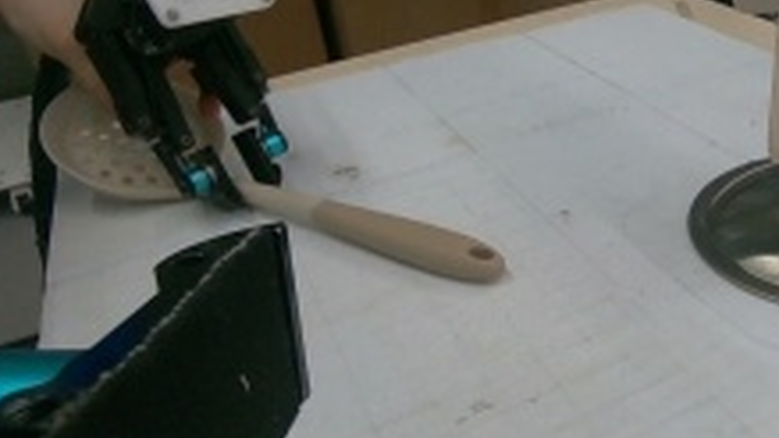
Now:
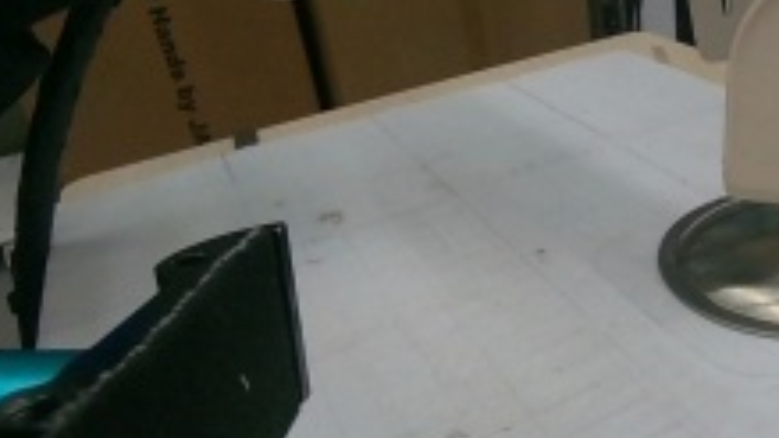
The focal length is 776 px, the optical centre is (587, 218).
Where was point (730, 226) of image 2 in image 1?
[763, 191]
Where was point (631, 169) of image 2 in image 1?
[657, 128]
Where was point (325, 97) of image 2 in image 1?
[333, 46]
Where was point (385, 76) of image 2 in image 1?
[395, 26]
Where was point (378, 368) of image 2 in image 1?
[398, 332]
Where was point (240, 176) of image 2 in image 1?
hidden
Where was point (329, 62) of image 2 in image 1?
[337, 10]
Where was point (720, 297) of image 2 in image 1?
[752, 265]
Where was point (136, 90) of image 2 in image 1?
hidden
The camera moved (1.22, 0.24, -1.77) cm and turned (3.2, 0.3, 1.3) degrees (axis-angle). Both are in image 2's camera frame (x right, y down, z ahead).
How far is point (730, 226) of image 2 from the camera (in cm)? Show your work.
In image 1: (763, 191)
Lens distortion: small
Corrected for the turn = (763, 191) rotated by (-3.2, -0.3, -1.3) degrees = (758, 230)
Parallax in x = 758 - 730 = 28 px
Pixels from centre = 758 - 587 = 171 px
Depth = (focal length * move right - pixels from centre * move ahead) / parallax = (776 * 1.22 - 171 * (-1.77)) / 28 = (946.72 - (-302.67)) / 28 = 1249.39 / 28 = 44.6 cm
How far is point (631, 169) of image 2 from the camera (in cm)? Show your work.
In image 1: (657, 128)
Lens distortion: small
Corrected for the turn = (657, 128) rotated by (-3.2, -0.3, -1.3) degrees = (651, 170)
Parallax in x = 651 - 631 = 20 px
Pixels from centre = 651 - 587 = 64 px
Depth = (focal length * move right - pixels from centre * move ahead) / parallax = (776 * 1.22 - 64 * (-1.77)) / 20 = (946.72 - (-113.28)) / 20 = 1060 / 20 = 53.0 cm
